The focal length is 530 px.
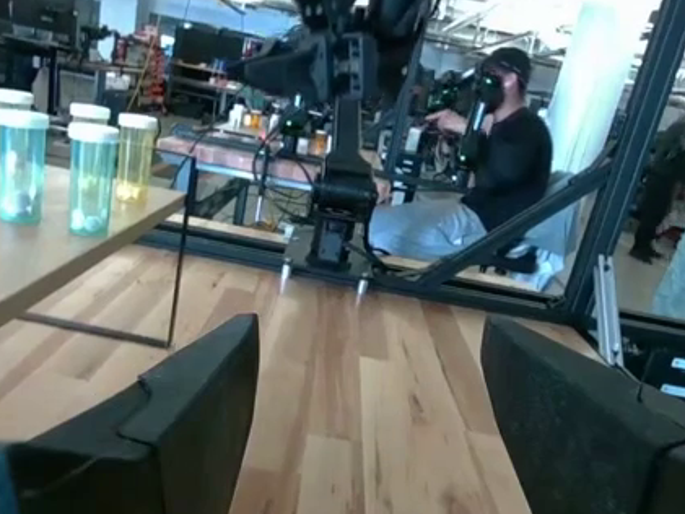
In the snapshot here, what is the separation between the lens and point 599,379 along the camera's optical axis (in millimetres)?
78

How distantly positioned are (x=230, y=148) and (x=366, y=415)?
1.45m

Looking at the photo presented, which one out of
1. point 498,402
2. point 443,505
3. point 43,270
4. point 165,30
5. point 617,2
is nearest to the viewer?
point 498,402

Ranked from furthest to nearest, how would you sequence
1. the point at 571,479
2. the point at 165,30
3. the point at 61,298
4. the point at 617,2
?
the point at 165,30
the point at 617,2
the point at 61,298
the point at 571,479

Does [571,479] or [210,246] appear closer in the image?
[571,479]

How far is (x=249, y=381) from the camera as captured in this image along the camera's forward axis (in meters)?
0.10

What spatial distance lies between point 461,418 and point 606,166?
41.4 cm

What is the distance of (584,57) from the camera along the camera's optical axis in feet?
12.02

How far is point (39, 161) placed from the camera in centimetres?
30.0

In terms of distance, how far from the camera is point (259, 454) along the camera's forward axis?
370 mm

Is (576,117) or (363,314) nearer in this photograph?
(363,314)

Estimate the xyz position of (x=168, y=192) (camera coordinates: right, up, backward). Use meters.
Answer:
(-0.143, 0.053, -0.430)

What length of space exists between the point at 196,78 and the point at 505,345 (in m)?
4.91

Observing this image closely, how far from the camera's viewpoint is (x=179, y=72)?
456.5 centimetres

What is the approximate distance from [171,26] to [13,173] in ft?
15.86

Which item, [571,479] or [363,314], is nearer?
[571,479]

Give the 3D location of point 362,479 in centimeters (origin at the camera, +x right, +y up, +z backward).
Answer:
(1.3, -15.5, -36.8)

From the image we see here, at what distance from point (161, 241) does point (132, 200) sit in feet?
1.17

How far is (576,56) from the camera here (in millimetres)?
3708

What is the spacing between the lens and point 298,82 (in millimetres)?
569

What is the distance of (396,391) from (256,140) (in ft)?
4.92

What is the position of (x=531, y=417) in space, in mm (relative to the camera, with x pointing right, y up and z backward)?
(31, -27, -88)

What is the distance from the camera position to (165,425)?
0.202 feet
